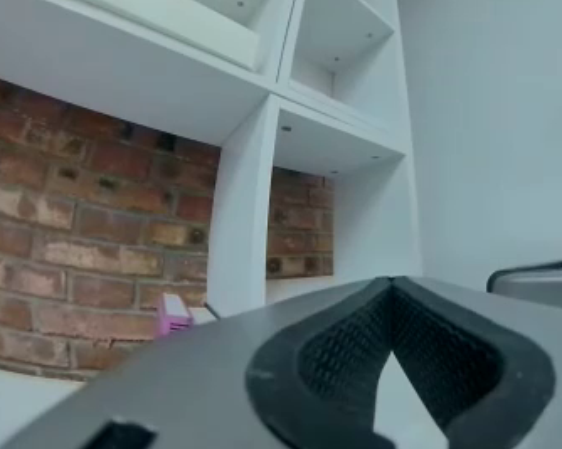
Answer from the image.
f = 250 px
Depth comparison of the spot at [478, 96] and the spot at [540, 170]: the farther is the spot at [478, 96].
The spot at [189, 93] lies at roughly 0.326 metres from the camera.
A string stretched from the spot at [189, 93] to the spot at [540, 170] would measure 0.770 metres.
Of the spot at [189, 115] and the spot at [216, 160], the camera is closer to the spot at [189, 115].
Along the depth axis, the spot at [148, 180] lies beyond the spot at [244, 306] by 0.218 metres.
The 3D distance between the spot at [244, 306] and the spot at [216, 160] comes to 0.374 metres.
